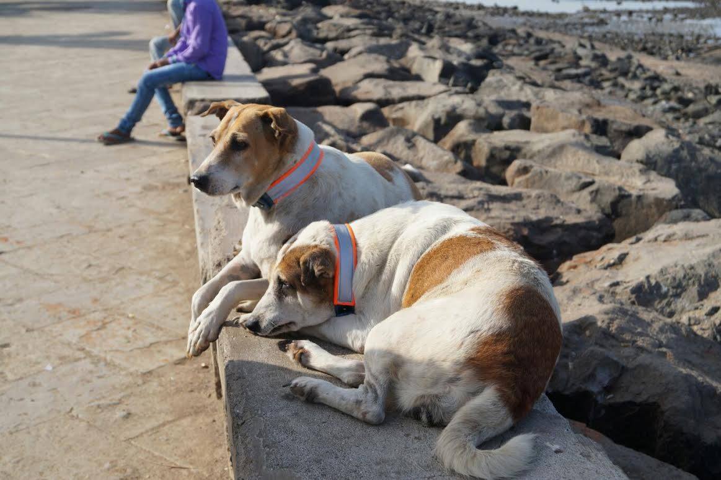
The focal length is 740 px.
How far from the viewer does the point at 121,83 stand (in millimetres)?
11305

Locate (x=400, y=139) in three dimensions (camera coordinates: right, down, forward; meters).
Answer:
(0.42, -1.05, 7.77)

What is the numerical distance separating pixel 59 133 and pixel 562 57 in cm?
1227

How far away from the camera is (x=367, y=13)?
18.9m

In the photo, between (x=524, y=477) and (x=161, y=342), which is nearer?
(x=524, y=477)

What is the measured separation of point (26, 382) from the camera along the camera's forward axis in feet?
13.6

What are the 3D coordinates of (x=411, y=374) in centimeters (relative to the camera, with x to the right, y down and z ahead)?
(19, 51, 277)

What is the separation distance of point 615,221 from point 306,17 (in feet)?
40.3

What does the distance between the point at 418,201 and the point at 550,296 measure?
106 centimetres

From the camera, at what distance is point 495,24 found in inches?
989

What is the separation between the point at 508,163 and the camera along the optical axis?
25.2 ft

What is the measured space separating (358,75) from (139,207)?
486 cm

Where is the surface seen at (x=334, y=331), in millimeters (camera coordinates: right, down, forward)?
(-120, 422, 3404)

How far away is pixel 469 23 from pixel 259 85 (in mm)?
14992

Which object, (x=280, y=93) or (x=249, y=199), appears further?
(x=280, y=93)

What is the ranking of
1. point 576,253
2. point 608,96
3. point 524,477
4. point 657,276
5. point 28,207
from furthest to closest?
1. point 608,96
2. point 28,207
3. point 576,253
4. point 657,276
5. point 524,477

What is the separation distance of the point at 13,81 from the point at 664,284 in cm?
1015

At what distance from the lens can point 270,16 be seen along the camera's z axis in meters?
16.7

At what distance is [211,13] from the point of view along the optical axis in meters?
8.22

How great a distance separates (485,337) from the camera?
8.84 ft

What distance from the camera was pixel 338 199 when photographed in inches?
155

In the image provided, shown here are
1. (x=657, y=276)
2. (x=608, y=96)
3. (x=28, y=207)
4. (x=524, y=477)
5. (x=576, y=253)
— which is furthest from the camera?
(x=608, y=96)

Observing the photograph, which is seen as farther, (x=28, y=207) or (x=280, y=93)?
(x=280, y=93)
